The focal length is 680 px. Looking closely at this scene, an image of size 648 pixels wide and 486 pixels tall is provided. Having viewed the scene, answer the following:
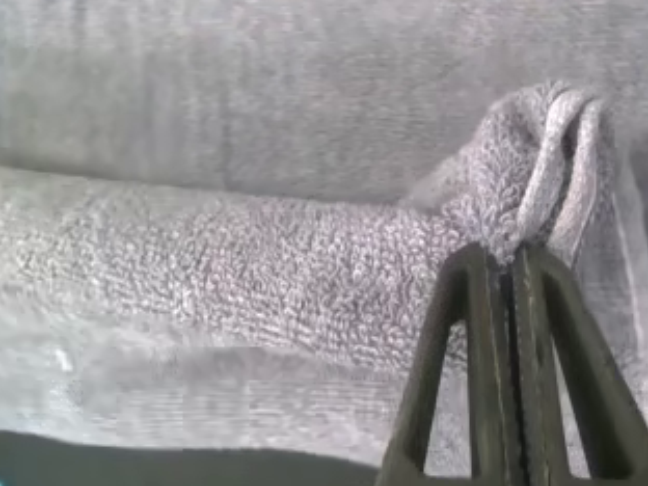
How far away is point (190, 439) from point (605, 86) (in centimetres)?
17.2

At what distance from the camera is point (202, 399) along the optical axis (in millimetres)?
227

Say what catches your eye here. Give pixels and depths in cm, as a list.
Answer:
- grey towel [202,268]: 19.6 cm

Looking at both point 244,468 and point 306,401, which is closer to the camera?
point 306,401

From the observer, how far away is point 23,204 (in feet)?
0.767

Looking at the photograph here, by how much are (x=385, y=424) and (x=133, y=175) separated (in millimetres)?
129

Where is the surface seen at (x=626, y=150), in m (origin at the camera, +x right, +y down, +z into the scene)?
(0.077, -0.024, 0.164)

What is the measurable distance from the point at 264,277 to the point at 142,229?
1.79 inches

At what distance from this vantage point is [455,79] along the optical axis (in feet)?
0.621

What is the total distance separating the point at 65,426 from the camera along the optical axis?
0.876ft

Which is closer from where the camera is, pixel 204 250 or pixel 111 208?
pixel 204 250

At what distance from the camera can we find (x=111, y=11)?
9.80 inches

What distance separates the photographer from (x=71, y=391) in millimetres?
259

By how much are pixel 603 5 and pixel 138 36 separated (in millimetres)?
152

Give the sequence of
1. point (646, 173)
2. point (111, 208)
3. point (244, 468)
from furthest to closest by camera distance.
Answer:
point (244, 468) → point (111, 208) → point (646, 173)

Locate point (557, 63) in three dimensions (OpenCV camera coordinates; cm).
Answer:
(6.2, -4.7, 17.3)

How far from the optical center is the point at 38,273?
224 mm

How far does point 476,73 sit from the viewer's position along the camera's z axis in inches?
7.33
